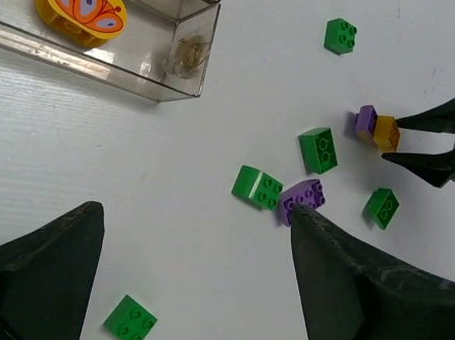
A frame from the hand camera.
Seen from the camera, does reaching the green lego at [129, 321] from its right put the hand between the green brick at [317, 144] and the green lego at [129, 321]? Yes
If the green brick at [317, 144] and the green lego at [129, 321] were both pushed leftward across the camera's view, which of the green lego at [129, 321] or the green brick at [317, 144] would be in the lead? The green lego
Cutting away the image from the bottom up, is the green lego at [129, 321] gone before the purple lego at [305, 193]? Yes
